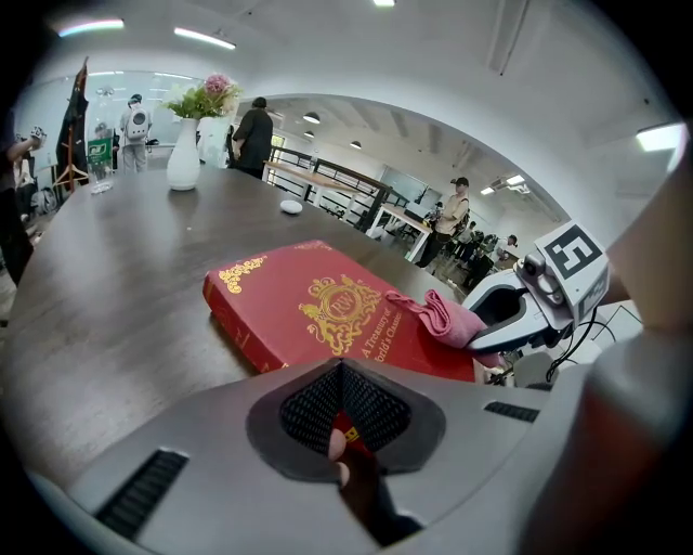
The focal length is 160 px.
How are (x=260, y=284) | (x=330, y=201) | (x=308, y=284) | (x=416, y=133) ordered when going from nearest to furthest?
(x=260, y=284), (x=308, y=284), (x=330, y=201), (x=416, y=133)

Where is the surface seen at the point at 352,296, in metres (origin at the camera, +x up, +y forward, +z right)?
(-0.021, 0.176, 0.011)

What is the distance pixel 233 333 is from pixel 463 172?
5988mm

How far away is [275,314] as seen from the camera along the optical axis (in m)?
0.121

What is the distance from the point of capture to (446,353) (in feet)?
0.500

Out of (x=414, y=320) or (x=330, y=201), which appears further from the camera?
(x=330, y=201)

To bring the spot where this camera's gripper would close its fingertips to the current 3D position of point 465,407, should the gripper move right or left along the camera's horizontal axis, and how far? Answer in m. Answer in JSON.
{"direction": "right", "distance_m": 0.035}

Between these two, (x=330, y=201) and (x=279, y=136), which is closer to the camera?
(x=330, y=201)

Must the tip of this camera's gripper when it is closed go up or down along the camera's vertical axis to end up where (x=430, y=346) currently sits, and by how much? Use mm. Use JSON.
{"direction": "down", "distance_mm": 22}

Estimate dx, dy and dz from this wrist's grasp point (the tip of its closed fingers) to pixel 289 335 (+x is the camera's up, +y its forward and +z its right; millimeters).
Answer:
(10, 3, -46)

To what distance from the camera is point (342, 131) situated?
13.031 ft

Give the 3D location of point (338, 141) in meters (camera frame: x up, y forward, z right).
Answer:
(4.141, 4.151, -0.120)

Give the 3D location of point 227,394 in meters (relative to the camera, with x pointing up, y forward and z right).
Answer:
(-0.049, 0.051, -0.047)

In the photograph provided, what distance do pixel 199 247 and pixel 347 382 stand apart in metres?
0.270

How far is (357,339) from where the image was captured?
0.135 m

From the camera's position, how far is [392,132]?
3800mm

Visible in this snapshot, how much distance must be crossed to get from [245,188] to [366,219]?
2273 millimetres

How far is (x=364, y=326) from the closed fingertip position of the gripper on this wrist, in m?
0.042

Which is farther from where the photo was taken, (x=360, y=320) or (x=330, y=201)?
(x=330, y=201)

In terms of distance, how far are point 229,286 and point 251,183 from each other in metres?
0.670

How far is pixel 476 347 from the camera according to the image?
0.143 m

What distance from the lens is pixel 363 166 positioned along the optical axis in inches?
173.96

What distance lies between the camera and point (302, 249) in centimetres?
20.7

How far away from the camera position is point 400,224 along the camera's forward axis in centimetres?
386.1

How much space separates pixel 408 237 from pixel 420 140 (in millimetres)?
3119

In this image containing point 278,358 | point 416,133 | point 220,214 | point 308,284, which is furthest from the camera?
point 416,133

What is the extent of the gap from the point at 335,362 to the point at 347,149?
18.834 feet
